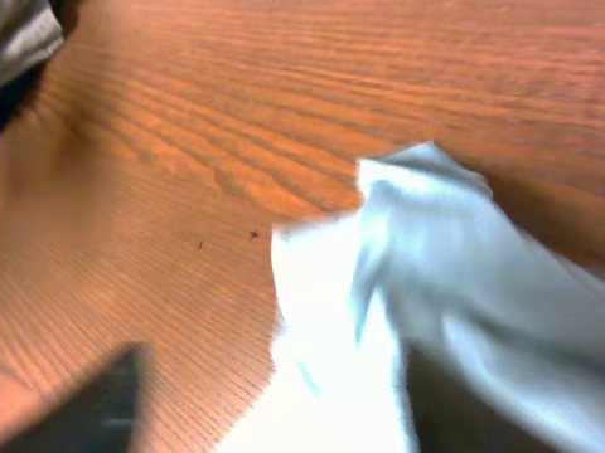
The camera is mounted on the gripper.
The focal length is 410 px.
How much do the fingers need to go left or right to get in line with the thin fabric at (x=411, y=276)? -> right by 65mm
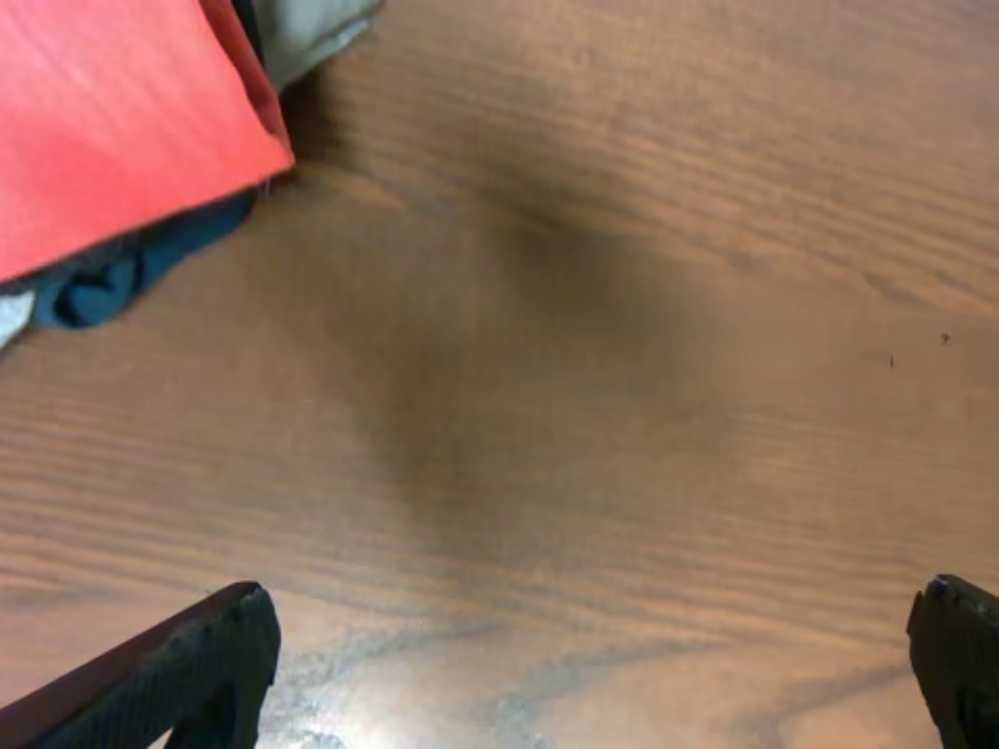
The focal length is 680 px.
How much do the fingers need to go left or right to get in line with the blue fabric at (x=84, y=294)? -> left by 195mm
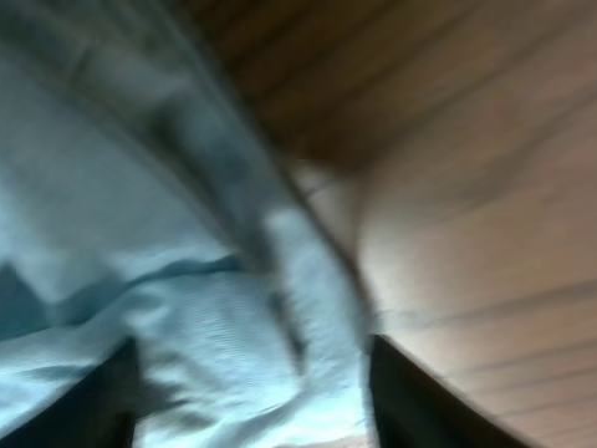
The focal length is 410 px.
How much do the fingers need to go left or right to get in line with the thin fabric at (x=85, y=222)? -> left by 36mm
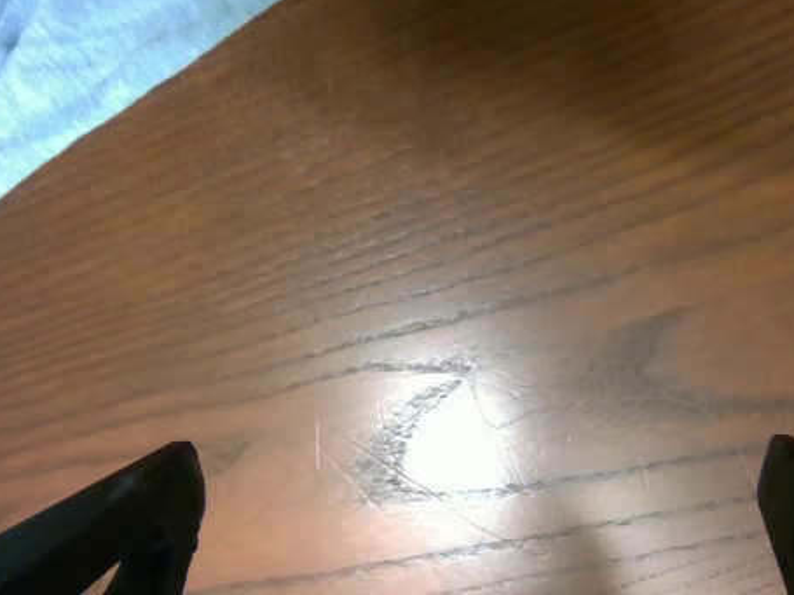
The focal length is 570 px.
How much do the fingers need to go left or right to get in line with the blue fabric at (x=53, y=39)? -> left by 135mm
